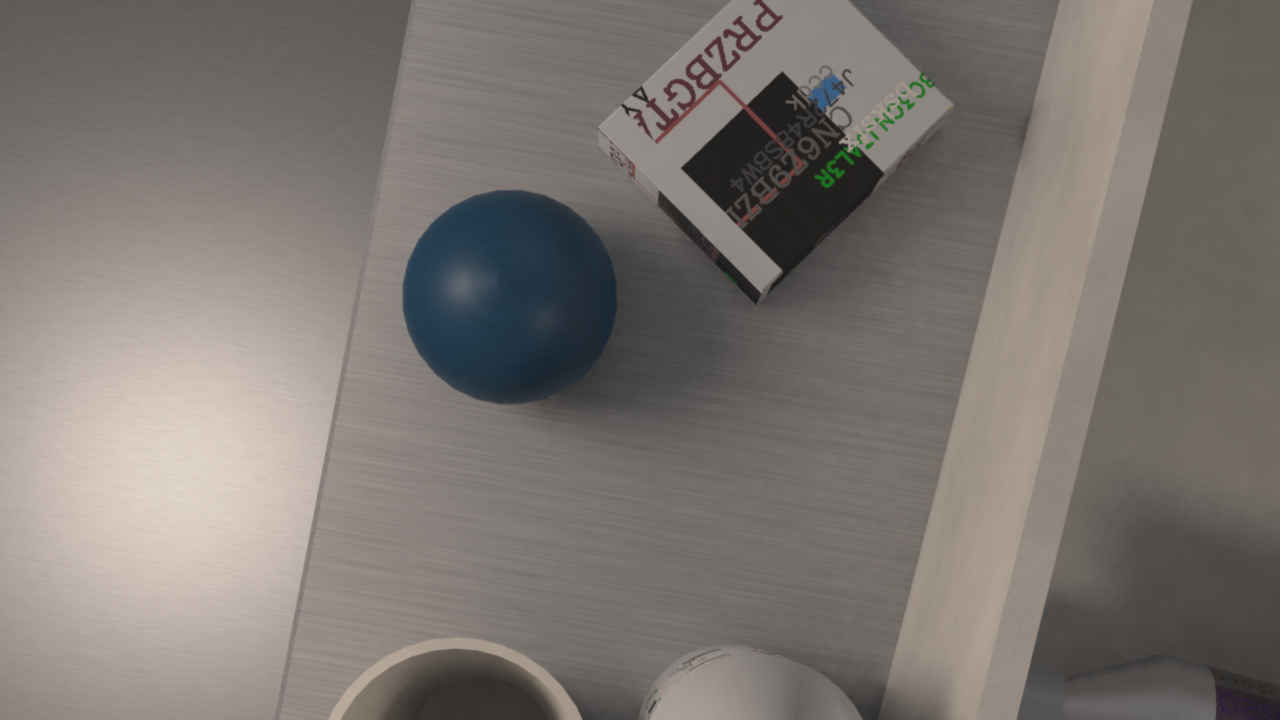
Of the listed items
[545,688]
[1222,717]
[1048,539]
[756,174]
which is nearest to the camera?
[1048,539]

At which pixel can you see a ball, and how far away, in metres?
(509,296), 0.608 metres

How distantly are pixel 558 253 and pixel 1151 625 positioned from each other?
0.226m

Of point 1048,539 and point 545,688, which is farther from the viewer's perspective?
point 545,688

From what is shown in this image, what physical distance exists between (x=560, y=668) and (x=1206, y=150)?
27.1 cm

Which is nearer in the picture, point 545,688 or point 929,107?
point 545,688

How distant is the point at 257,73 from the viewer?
1.395 meters

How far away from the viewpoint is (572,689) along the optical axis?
661 mm

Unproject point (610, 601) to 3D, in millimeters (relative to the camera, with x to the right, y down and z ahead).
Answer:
(-9, 78, 664)

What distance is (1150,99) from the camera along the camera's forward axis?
511 millimetres

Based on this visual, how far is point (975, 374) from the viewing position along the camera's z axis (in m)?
0.650

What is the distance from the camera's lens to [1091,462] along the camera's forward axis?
66.8cm

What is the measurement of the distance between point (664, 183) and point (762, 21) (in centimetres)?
6.1

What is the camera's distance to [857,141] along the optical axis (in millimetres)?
654

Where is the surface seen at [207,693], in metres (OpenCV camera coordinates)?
(-0.282, 0.217, 1.347)

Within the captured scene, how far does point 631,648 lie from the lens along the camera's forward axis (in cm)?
66.3

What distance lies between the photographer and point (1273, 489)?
66.7cm

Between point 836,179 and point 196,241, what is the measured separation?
31.98 inches
